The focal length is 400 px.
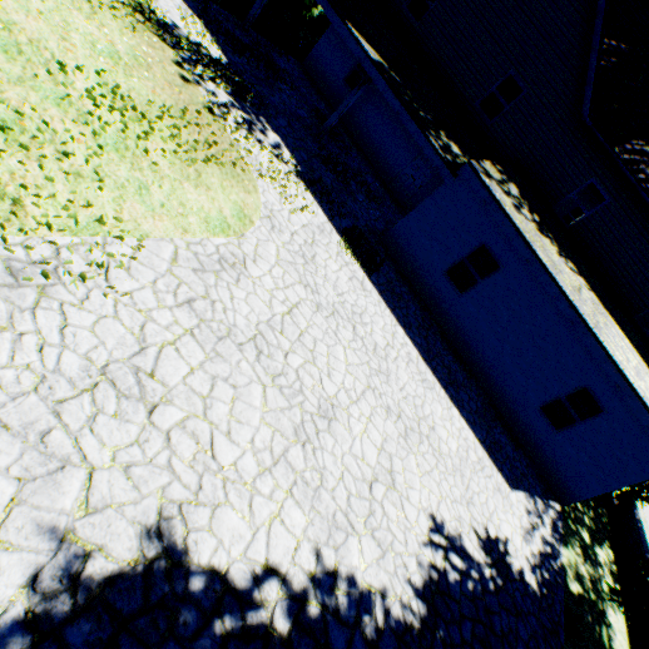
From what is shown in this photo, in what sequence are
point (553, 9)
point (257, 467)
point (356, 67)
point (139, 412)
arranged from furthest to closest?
point (356, 67) > point (553, 9) > point (257, 467) > point (139, 412)

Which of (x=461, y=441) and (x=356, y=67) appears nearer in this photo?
(x=461, y=441)

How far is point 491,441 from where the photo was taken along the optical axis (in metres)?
10.5

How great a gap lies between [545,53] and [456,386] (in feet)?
41.1

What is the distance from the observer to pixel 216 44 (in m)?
12.3

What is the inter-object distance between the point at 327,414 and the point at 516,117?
47.5 ft

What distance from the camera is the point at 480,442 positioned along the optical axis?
9.98 metres

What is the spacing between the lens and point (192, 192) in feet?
24.1

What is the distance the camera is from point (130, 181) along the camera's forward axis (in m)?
6.39

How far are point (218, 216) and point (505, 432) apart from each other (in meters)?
9.90

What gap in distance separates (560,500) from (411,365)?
7089mm

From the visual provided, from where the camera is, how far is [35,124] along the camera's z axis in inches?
225

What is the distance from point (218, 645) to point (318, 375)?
157 inches

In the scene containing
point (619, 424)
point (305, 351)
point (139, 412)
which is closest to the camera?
point (139, 412)

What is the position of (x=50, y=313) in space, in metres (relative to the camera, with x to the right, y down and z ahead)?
(-2.85, -0.10, 4.35)

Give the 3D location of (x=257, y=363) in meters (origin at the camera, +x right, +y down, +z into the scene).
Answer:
(-0.99, 0.60, 6.03)

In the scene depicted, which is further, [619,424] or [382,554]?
[619,424]

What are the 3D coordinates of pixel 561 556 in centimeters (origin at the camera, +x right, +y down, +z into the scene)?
(604, 591, 964)

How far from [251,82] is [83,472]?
41.2ft

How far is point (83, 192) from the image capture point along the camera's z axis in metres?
5.61

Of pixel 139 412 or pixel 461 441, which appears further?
pixel 461 441

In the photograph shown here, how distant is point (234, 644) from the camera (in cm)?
371

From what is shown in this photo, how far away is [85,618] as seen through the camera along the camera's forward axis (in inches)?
123
